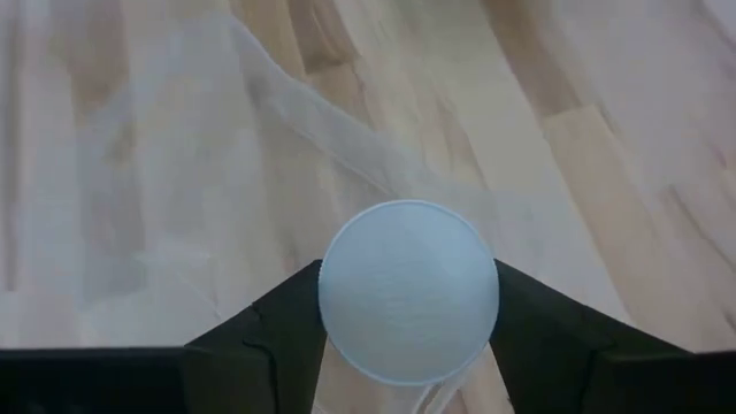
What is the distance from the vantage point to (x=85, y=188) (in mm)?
259

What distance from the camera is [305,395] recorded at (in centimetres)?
7.8

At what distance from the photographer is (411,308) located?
8.8 centimetres

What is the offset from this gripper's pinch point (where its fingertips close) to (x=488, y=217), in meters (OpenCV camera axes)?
(0.060, -0.013, 0.110)

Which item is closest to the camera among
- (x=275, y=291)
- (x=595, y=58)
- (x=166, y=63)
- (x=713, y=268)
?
(x=275, y=291)

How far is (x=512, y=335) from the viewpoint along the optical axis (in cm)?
8.4

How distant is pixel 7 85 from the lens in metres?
0.296

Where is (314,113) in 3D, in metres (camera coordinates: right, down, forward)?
(-0.037, -0.065, 0.253)

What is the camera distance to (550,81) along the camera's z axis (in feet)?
0.786

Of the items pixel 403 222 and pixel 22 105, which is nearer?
pixel 403 222

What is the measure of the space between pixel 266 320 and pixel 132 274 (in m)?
0.215

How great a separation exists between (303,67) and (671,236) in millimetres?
252

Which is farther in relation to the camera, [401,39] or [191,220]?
[401,39]

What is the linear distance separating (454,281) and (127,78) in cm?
30.6

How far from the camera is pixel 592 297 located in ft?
0.657

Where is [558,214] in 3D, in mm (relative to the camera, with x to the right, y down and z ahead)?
(110, 3, 215)

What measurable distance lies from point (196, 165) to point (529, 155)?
0.218m

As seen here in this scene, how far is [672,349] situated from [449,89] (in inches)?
8.42

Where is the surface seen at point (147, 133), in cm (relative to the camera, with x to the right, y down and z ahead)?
(-15.9, -5.4, 26.6)

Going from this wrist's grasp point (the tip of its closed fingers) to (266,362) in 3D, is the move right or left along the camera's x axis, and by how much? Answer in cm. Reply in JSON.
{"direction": "left", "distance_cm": 2.6}

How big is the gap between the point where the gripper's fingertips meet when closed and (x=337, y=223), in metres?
0.124

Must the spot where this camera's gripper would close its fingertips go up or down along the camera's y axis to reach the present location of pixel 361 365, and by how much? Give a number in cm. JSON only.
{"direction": "down", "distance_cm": 1.9}

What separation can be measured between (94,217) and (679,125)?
1.240 ft

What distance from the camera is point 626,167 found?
21.8 centimetres

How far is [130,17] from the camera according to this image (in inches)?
11.88

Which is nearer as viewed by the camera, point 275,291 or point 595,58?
point 275,291

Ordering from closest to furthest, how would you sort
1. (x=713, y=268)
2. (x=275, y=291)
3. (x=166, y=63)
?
(x=275, y=291), (x=713, y=268), (x=166, y=63)
